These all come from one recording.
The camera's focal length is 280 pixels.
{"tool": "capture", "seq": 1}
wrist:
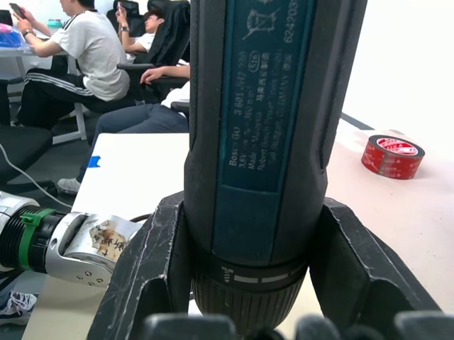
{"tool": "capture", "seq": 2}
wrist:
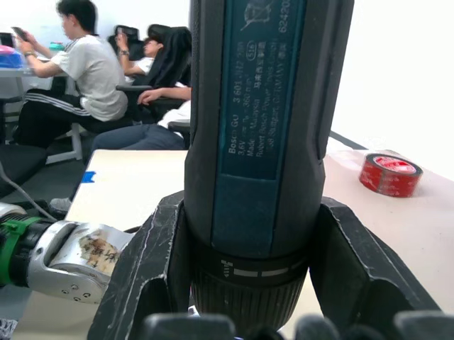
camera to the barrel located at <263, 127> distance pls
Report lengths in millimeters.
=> 58
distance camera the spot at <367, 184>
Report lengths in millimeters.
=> 547
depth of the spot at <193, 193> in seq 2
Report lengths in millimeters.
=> 68
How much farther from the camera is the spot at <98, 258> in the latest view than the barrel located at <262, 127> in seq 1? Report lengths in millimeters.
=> 170
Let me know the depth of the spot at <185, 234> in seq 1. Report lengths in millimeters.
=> 73
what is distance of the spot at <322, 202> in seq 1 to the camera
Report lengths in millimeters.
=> 71
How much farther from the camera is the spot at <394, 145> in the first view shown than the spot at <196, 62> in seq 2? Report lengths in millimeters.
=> 513
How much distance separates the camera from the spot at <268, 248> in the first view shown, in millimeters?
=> 67
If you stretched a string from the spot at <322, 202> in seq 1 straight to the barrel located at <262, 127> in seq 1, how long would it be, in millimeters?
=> 28
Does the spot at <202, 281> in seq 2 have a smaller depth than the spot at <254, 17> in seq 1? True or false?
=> false
